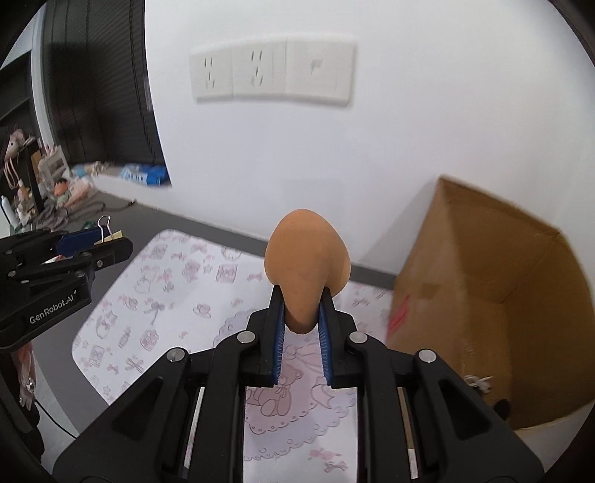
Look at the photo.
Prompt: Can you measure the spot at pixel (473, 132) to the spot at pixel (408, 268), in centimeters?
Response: 21.9 cm.

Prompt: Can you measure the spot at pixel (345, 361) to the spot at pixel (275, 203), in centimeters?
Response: 34.0 cm.

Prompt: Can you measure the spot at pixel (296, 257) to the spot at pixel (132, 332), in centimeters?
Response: 37.8 cm.

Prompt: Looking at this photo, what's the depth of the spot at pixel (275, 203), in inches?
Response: 15.3 in.

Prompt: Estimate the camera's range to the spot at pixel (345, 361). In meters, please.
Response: 0.069 m.

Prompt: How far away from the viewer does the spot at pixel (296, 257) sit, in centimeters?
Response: 9.9 cm.

